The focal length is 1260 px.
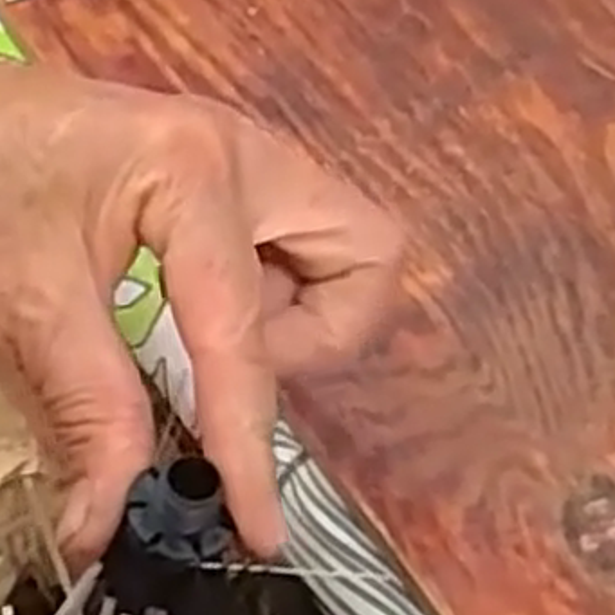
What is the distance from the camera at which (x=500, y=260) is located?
430mm

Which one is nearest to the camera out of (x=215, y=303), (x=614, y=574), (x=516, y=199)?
(x=215, y=303)

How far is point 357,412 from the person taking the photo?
39.7 cm

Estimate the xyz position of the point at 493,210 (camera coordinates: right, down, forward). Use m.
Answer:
(0.065, -0.034, 0.441)

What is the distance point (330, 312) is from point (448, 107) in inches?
7.29

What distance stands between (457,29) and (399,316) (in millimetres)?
133

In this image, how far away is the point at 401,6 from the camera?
0.488 meters

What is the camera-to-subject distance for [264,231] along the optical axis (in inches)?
11.55

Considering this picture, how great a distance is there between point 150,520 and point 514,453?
158mm

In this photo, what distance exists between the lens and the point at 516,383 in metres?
0.405

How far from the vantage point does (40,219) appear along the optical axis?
0.273 meters

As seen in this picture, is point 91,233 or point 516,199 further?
point 516,199

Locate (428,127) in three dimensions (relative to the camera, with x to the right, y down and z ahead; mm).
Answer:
(44, -65, 457)

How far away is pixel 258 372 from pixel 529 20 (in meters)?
0.268

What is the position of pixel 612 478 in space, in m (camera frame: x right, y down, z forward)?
(0.093, 0.052, 0.391)

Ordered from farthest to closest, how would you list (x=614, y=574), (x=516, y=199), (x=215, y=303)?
1. (x=516, y=199)
2. (x=614, y=574)
3. (x=215, y=303)

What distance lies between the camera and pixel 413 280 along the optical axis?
0.417 meters

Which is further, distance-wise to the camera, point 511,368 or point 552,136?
point 552,136

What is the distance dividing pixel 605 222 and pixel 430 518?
0.129 meters

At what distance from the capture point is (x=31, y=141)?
0.276 meters

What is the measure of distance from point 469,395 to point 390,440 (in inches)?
1.19

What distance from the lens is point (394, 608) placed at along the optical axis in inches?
15.08

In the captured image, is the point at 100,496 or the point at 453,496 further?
the point at 453,496
